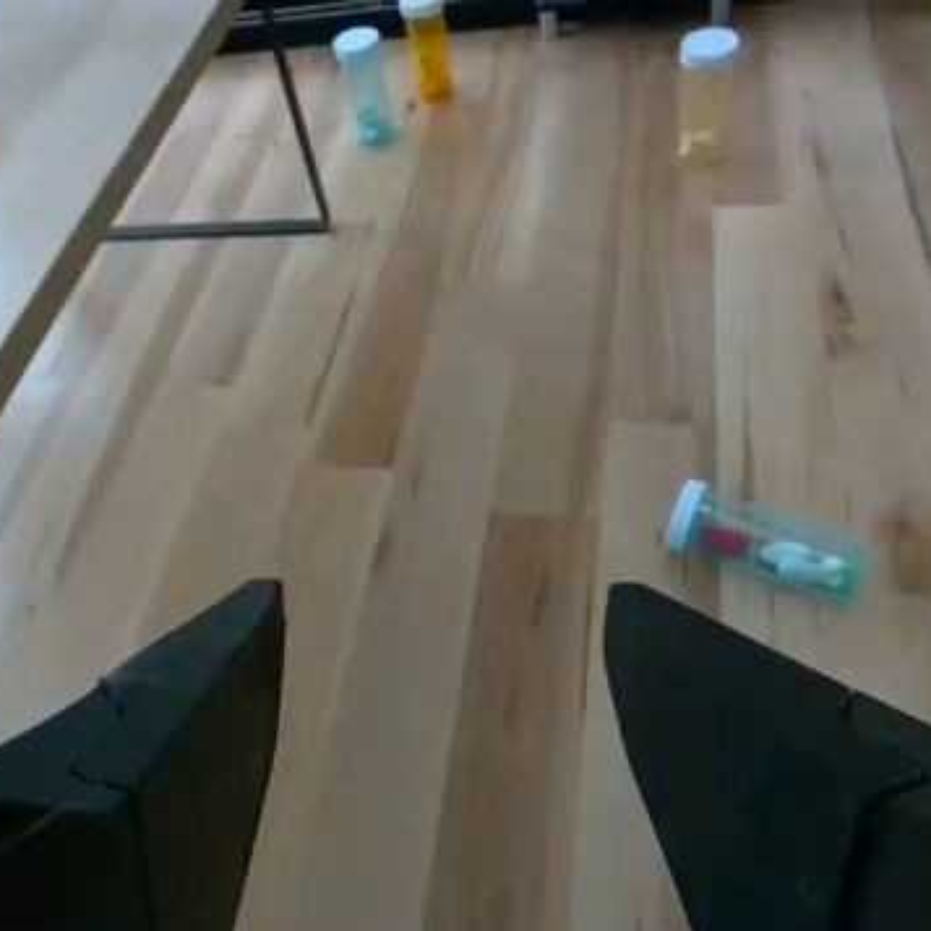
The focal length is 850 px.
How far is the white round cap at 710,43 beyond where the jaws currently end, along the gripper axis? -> It's 14.0 in.
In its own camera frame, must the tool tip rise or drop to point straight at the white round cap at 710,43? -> Head up to aim at the white round cap at 710,43.
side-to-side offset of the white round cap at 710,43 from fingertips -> 5.8 in right or so.
